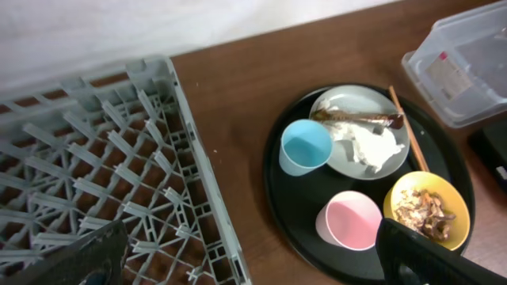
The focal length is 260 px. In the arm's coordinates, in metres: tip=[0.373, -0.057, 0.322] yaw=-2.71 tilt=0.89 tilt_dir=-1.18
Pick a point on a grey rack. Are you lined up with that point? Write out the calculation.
Grey rack: at (104, 159)
Spot straight below the gripper: (243, 253)
Offset right in the picture ≈ -0.233 m
Offset up in the picture ≈ 0.142 m
Picture right, in the arm's axes = (cos(yaw), sin(yaw)) = (cos(-2.71), sin(-2.71)) = (-0.908, -0.418)
Picture up, in the arm's axes = (-sin(yaw), cos(yaw)) = (0.418, -0.908)
Move = offset right × picture right + offset up × picture up = -0.233 × (-0.908, -0.418) + 0.142 × (0.418, -0.908) = (0.271, -0.032) m
Goal = tip + move = (0.373, -0.057) + (0.271, -0.032) = (0.644, -0.089) m
Length of the move = √(0.271² + (-0.032)²) = 0.273 m
Lined up (within 0.02 m)? 0.273 ≥ 0.02, so no
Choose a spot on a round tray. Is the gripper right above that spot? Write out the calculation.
Round tray: at (298, 195)
Spot straight below the gripper: (243, 253)
Offset right in the picture ≈ 0.091 m
Offset up in the picture ≈ 0.092 m
Picture right, in the arm's axes = (cos(yaw), sin(yaw)) = (cos(-2.71), sin(-2.71)) = (-0.908, -0.418)
Picture up, in the arm's axes = (-sin(yaw), cos(yaw)) = (0.418, -0.908)
Move = offset right × picture right + offset up × picture up = 0.091 × (-0.908, -0.418) + 0.092 × (0.418, -0.908) = (-0.044, -0.122) m
Goal = tip + move = (0.373, -0.057) + (-0.044, -0.122) = (0.329, -0.179) m
Length of the move = √((-0.044)² + (-0.122)²) = 0.130 m
Lined up (within 0.02 m)? 0.130 ≥ 0.02, so no
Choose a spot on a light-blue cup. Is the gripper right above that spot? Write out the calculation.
Light-blue cup: at (306, 142)
Spot straight below the gripper: (243, 253)
Offset right in the picture ≈ 0.101 m
Offset up in the picture ≈ 0.170 m
Picture right, in the arm's axes = (cos(yaw), sin(yaw)) = (cos(-2.71), sin(-2.71)) = (-0.908, -0.418)
Picture up, in the arm's axes = (-sin(yaw), cos(yaw)) = (0.418, -0.908)
Move = offset right × picture right + offset up × picture up = 0.101 × (-0.908, -0.418) + 0.170 × (0.418, -0.908) = (-0.021, -0.197) m
Goal = tip + move = (0.373, -0.057) + (-0.021, -0.197) = (0.352, -0.254) m
Length of the move = √((-0.021)² + (-0.197)²) = 0.198 m
Lined up (within 0.02 m)? 0.198 ≥ 0.02, so no
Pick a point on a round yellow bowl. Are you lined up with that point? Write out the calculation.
Round yellow bowl: at (420, 180)
Spot straight below the gripper: (243, 253)
Offset right in the picture ≈ 0.290 m
Offset up in the picture ≈ 0.112 m
Picture right, in the arm's axes = (cos(yaw), sin(yaw)) = (cos(-2.71), sin(-2.71)) = (-0.908, -0.418)
Picture up, in the arm's axes = (-sin(yaw), cos(yaw)) = (0.418, -0.908)
Move = offset right × picture right + offset up × picture up = 0.290 × (-0.908, -0.418) + 0.112 × (0.418, -0.908) = (-0.217, -0.223) m
Goal = tip + move = (0.373, -0.057) + (-0.217, -0.223) = (0.156, -0.280) m
Length of the move = √((-0.217)² + (-0.223)²) = 0.311 m
Lined up (within 0.02 m)? 0.311 ≥ 0.02, so no
